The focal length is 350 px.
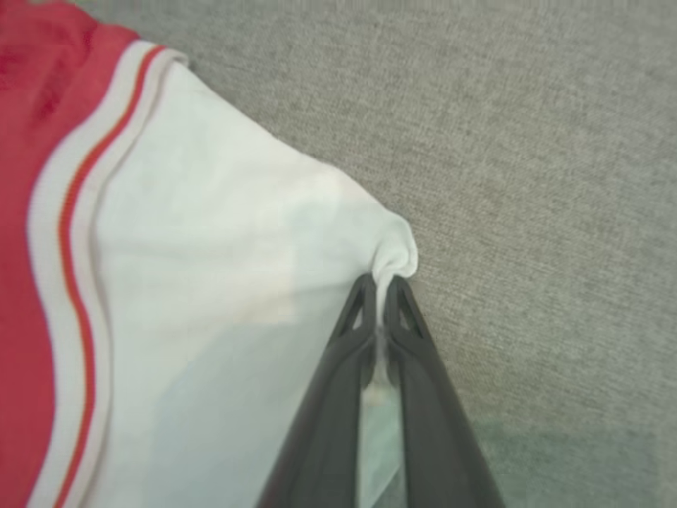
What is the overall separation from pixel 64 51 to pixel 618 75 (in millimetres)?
168

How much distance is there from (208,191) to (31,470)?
0.096 metres

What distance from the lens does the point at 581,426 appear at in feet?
0.311

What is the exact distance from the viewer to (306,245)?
0.325 feet

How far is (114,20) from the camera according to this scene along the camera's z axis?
10.9 cm

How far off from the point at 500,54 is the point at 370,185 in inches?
2.26

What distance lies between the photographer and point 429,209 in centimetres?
9.9

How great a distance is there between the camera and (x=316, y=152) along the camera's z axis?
0.103 m

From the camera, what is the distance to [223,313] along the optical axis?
10.3 centimetres

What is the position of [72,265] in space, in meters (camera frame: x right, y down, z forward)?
(-0.077, 0.003, 0.105)

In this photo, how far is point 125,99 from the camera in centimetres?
10.2

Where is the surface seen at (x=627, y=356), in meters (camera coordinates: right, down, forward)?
(0.085, 0.030, 0.094)

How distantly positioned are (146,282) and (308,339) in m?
0.050

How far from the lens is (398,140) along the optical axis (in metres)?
0.101

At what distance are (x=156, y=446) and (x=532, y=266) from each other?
123mm

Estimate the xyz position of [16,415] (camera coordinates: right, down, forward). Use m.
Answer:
(-0.094, 0.047, 0.104)

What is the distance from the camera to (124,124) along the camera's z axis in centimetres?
10.2

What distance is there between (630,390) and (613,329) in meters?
0.019
